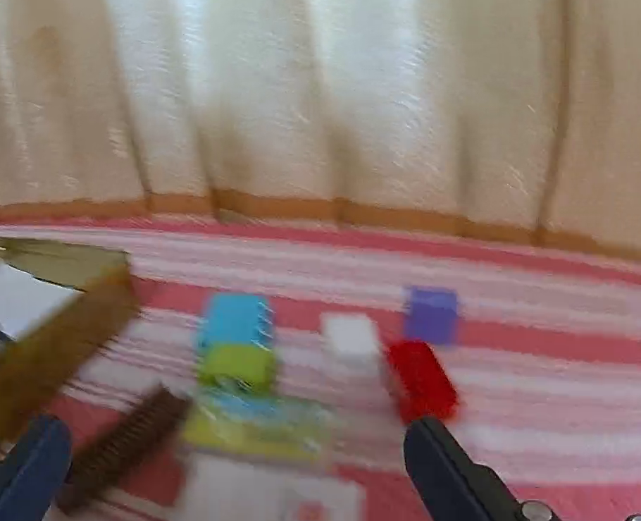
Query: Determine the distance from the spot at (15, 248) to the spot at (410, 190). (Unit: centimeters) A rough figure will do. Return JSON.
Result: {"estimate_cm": 45}
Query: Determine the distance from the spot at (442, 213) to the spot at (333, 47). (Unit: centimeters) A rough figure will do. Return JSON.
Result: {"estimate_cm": 23}
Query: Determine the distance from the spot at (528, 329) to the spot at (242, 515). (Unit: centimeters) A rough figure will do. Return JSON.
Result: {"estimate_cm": 29}
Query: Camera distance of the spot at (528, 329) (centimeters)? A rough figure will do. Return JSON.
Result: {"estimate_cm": 34}
